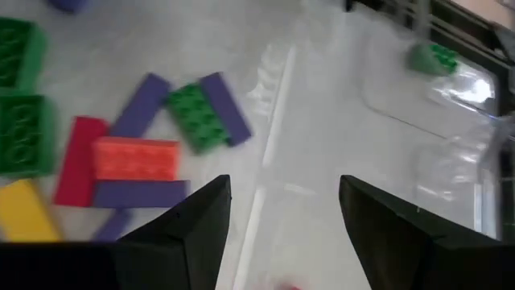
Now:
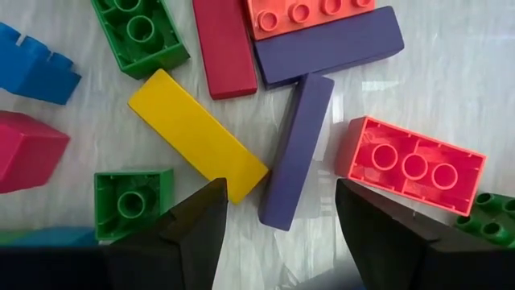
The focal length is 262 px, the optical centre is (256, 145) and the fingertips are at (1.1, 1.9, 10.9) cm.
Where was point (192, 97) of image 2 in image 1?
[39, 202]
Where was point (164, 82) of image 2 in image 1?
[22, 188]
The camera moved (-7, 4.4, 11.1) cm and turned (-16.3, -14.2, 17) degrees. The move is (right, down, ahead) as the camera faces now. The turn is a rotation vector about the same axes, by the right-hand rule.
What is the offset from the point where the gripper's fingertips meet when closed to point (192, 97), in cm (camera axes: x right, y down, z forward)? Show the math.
In image 1: (39, 202)
Lens distortion: small
With the camera's turn undone = (39, 202) rotated by (16.3, 14.2, -17) degrees = (148, 166)
Shift in y = 166 - 97 = 69 px
Pixels from centre = 166 - 145 = 21 px
Depth = (focal length · move down - pixels from centre · move ahead) / shift = (262 · 4.4 - 21 · 11.1) / 69 = (1152.8 - 233.1) / 69 = 919.7 / 69 = 13.3 cm
Right of the camera = (x - centre x) · depth / focal length = (192 - 256) · 13.3 / 262 = -3.2 cm
Down from the camera = (y - centre y) · depth / focal length = (97 - 145) · 13.3 / 262 = -2.4 cm
Offset = (right, down, depth) - fingertips = (-3.2, -2.4, 13.3) - (1.1, 1.9, 10.9) = (-4.3, -4.3, 2.4) cm
Between the fingers? no
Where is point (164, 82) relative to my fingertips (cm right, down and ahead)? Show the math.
In image 1: (22, 188)
Lens distortion: small
With the camera's turn undone = (22, 188) rotated by (16.3, 14.2, -17) degrees = (132, 159)
Shift in y = 159 - 82 = 77 px
Pixels from centre = 159 - 145 = 14 px
Depth = (focal length · move down - pixels from centre · move ahead) / shift = (262 · 4.4 - 14 · 11.1) / 77 = (1152.8 - 155.4) / 77 = 997.4 / 77 = 13.0 cm
Right of the camera = (x - centre x) · depth / focal length = (164 - 256) · 13.0 / 262 = -4.6 cm
Down from the camera = (y - centre y) · depth / focal length = (82 - 145) · 13.0 / 262 = -3.1 cm
Offset = (right, down, depth) - fingertips = (-4.6, -3.1, 13.0) - (1.1, 1.9, 10.9) = (-5.7, -5.0, 2.1) cm
Between the fingers? no
